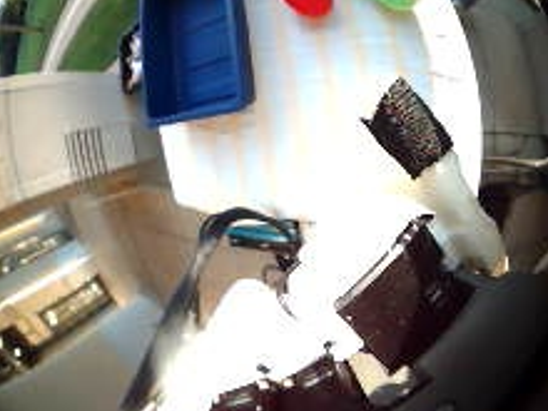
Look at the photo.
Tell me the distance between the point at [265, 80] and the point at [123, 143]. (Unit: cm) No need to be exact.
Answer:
143 centimetres
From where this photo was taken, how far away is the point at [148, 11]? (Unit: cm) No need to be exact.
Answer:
22 centimetres
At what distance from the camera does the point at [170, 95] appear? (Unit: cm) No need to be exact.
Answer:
35 centimetres
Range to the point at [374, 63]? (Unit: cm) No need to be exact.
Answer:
24 centimetres
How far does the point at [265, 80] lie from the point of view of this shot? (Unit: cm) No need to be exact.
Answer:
31 centimetres
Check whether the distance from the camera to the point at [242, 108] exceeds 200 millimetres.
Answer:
Yes
